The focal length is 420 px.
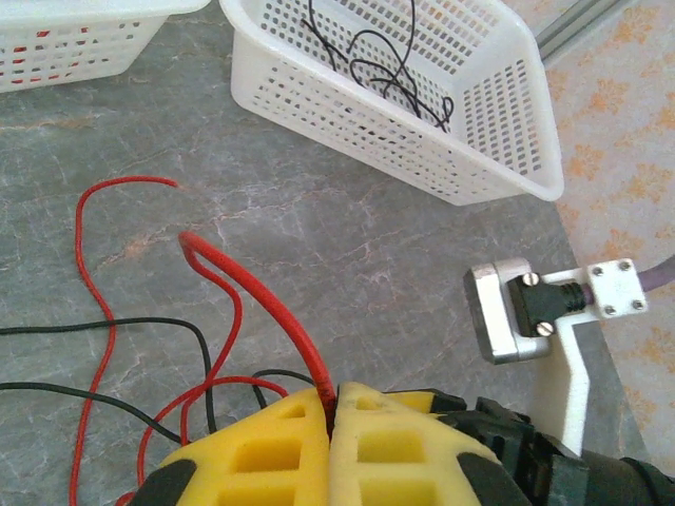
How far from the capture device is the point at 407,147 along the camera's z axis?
1.164 feet

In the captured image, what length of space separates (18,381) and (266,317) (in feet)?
0.495

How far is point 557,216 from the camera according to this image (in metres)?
0.588

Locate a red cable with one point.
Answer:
[265,295]

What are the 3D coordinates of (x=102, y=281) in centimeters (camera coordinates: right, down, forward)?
(-14.6, 1.8, 26.2)

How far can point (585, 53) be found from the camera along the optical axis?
623mm

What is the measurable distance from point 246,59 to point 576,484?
0.300 m

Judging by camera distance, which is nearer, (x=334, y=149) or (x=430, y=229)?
(x=334, y=149)

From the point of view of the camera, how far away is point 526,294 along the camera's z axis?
0.503ft

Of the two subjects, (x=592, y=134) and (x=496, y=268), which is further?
(x=592, y=134)

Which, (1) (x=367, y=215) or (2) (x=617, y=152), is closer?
(1) (x=367, y=215)

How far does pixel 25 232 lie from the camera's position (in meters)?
0.250

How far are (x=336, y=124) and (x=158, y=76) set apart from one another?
0.491ft

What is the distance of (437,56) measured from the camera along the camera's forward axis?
0.521 metres

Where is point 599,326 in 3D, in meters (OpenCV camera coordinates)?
(0.354, 0.096, 0.545)

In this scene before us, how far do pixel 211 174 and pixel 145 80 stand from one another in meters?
0.091

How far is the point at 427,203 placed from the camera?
0.451m

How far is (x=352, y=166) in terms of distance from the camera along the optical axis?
41.2 cm
